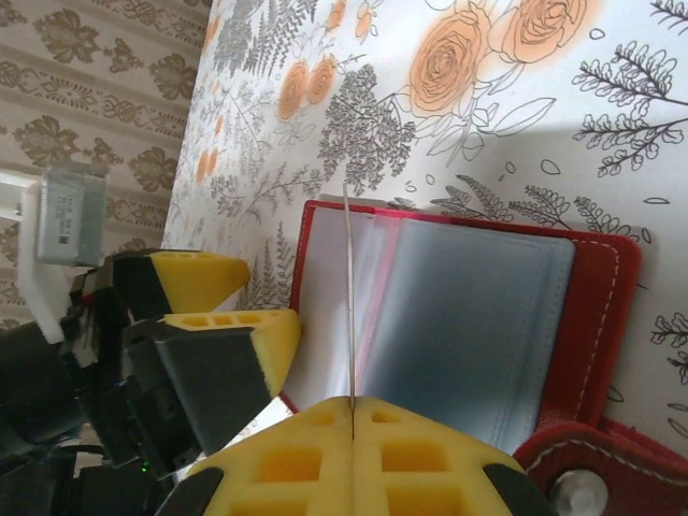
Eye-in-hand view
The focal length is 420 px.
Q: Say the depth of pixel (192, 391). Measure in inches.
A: The camera is 7 inches from pixel (192, 391).
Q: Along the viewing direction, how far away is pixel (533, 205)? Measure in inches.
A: 5 inches.
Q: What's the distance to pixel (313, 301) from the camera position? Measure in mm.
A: 206 millimeters or so.
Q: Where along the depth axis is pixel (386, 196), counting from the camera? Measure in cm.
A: Estimated at 18 centimeters.
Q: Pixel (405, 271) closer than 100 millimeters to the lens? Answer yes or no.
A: No.
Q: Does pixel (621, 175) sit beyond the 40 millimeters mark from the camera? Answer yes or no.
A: Yes.
